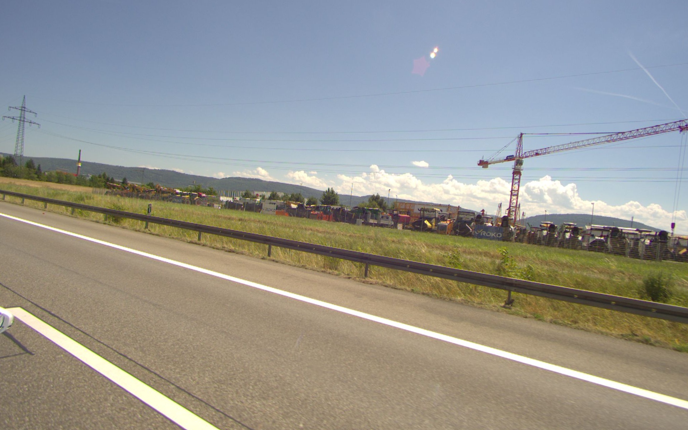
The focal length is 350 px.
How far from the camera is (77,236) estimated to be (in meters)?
12.1

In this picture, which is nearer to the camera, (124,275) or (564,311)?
(124,275)

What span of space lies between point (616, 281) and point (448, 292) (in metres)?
5.15

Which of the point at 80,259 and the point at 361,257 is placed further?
the point at 361,257

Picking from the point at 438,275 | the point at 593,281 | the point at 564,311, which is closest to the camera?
the point at 438,275

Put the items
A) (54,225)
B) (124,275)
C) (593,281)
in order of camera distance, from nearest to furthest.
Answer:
(124,275)
(593,281)
(54,225)

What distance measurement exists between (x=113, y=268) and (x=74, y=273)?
0.99m

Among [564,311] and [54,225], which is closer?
[564,311]

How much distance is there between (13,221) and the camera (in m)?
13.9

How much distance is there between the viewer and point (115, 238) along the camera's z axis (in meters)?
12.8

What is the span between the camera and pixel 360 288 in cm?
874

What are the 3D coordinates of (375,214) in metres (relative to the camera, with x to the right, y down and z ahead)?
(5.67, -0.13, 63.50)

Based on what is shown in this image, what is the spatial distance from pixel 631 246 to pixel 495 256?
42588mm

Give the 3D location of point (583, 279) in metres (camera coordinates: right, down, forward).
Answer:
(7.61, 1.95, 11.14)

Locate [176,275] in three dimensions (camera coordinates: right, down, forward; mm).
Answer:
(-3546, 1233, 7484)

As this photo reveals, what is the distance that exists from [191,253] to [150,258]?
2097 millimetres

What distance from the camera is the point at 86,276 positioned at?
641 cm

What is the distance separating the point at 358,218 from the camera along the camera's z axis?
5510 centimetres

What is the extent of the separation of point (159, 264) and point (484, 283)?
7995 millimetres

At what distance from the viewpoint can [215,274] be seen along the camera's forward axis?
8593 millimetres

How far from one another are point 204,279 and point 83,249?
427cm

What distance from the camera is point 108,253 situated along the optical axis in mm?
9177

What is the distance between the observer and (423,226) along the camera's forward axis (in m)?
54.4
